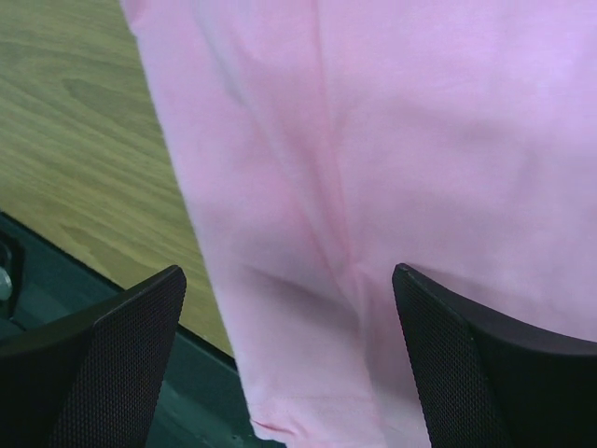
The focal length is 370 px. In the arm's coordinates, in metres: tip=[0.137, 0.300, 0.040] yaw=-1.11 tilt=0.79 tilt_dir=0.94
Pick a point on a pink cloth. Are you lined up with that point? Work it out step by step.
Pink cloth: at (351, 139)
Going straight down, the gripper lands at: (313, 257)
Error right in the picture ≈ 0.019 m
Error up in the picture ≈ 0.054 m
Picture right, in the arm's axes = (cos(yaw), sin(yaw)) = (cos(-1.11), sin(-1.11)) = (0.445, -0.896)
Picture up, in the arm's axes = (-sin(yaw), cos(yaw)) = (0.896, 0.445)
Move = error right × picture right + error up × picture up = 0.019 × (0.445, -0.896) + 0.054 × (0.896, 0.445) = (0.057, 0.007) m
Target = tip + move = (0.137, 0.300) + (0.057, 0.007) = (0.194, 0.307) m
Length of the move = √(0.057² + 0.007²) = 0.057 m
Lined up (within 0.02 m)? 0.057 ≥ 0.02, so no
